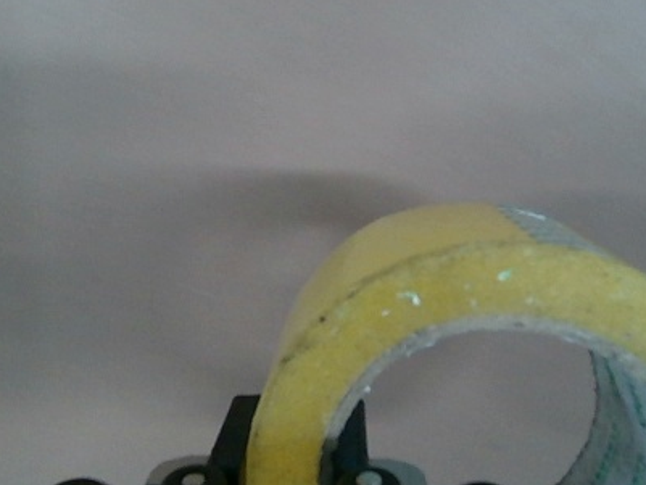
Is pixel (611, 397) nearer the camera than the tape at (508, 297), or is it the reverse? Answer: The tape at (508, 297)
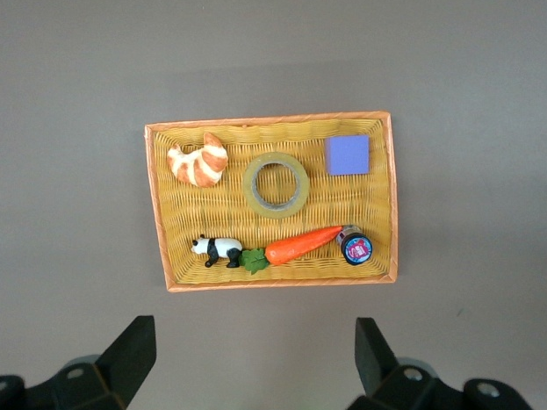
Is pixel (517, 43) nearer the camera than pixel (74, 345), or is it the reverse? Answer: Pixel (517, 43)
